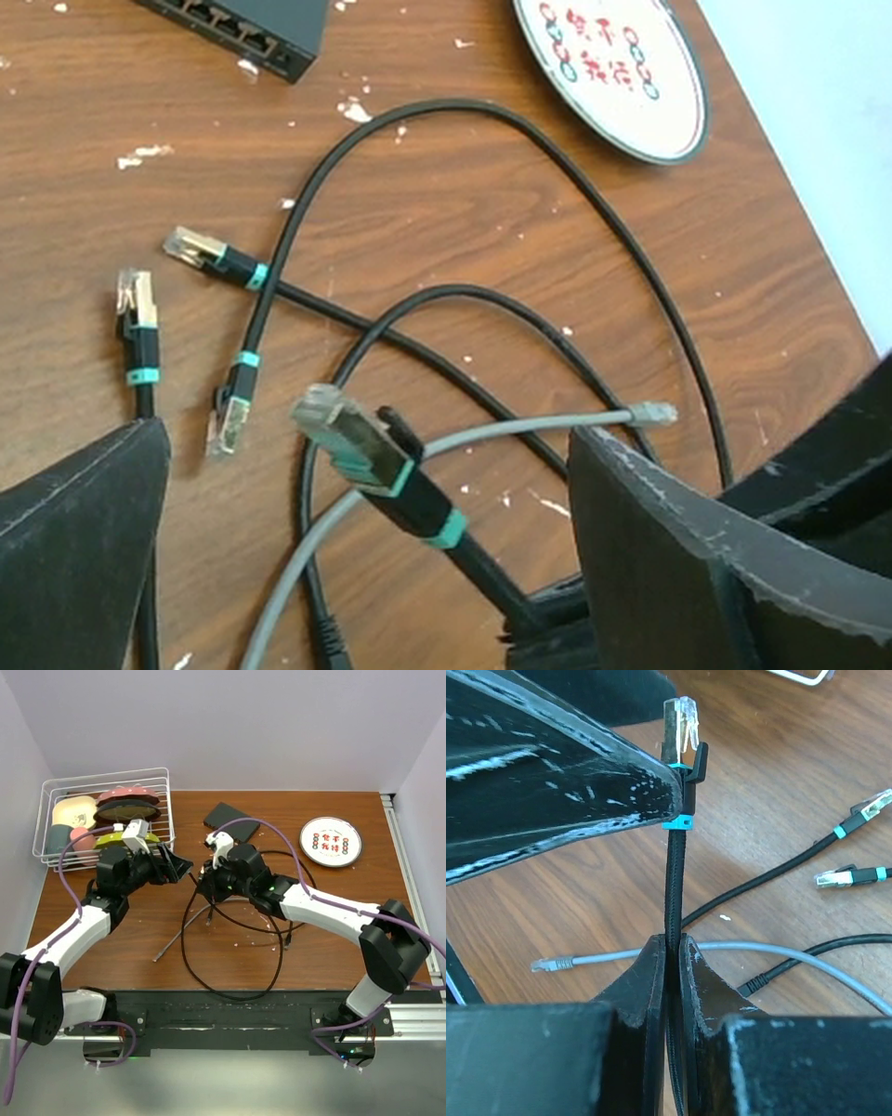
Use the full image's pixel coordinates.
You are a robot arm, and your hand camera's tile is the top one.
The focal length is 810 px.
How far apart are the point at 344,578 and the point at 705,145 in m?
0.477

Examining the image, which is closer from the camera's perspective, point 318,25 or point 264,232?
point 264,232

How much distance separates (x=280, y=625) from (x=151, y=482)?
19.4cm

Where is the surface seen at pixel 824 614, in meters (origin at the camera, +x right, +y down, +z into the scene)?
(0.032, 0.023, 0.069)

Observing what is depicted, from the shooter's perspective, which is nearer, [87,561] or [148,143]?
[87,561]

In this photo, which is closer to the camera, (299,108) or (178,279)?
(178,279)

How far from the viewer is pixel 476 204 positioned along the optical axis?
0.459 m

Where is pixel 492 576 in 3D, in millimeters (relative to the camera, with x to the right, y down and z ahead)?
(10, 53, 179)

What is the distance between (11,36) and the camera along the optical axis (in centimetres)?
32.0

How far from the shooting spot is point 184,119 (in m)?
0.358

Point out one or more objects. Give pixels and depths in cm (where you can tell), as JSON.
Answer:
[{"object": "grey cable", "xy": [560, 425]}, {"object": "raised plug", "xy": [339, 429], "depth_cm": 14.8}]

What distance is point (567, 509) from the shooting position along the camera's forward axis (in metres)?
0.423

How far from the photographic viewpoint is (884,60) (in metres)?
0.707

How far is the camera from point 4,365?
0.279 meters

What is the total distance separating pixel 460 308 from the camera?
1.394ft

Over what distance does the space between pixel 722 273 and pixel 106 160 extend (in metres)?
0.440

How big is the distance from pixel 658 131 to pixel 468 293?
0.843ft

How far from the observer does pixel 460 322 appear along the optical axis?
42.1 cm
